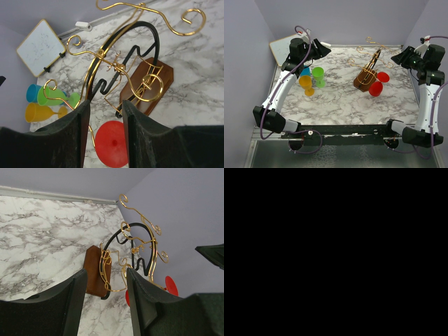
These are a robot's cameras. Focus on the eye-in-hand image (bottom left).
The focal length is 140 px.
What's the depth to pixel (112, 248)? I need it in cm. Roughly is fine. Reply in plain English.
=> Along the camera's viewing axis, pixel (112, 248) is 72 cm out.
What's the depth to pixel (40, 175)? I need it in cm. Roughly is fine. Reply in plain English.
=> Along the camera's viewing axis, pixel (40, 175) is 49 cm out.
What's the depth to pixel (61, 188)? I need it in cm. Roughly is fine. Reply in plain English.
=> Along the camera's viewing axis, pixel (61, 188) is 60 cm out.
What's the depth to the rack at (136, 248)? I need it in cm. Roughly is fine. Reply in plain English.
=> Along the camera's viewing axis, the rack at (136, 248) is 46 cm out.
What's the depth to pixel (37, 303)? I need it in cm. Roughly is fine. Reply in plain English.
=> Along the camera's viewing axis, pixel (37, 303) is 5 cm out.
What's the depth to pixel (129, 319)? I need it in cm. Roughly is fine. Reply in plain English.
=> Along the camera's viewing axis, pixel (129, 319) is 62 cm out.
